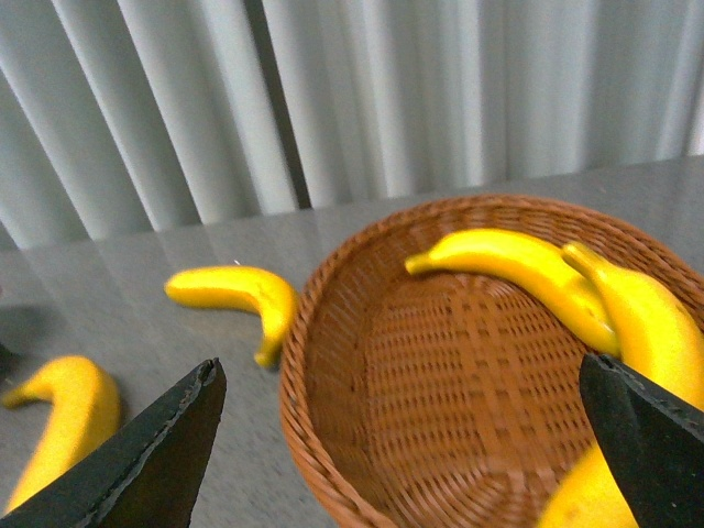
Input: The point at [6, 264] and the point at [508, 475]: which one is nearer to the camera?
Output: point at [508, 475]
Input: Find the real distance, not the image one, between the point at [6, 264] and the point at [44, 287]. [meters] Round it.
Output: 0.16
Input: For this image, determine the depth of the point at [672, 402]. [meters] Round it.
Output: 0.08
Input: I want to know how far the point at [44, 287] is from the camera. [meters] Round it.
Output: 0.57
Input: Estimate the depth separation of the point at [557, 303] relative to the point at [636, 395]. [meters] Round it.
Output: 0.23
Input: Camera distance of the point at [380, 281] (meters)? Round it.
Output: 0.39
Input: How far apart are the point at [672, 402] and the point at [557, 303] in real space, point to point (meters)? Round it.
Output: 0.25
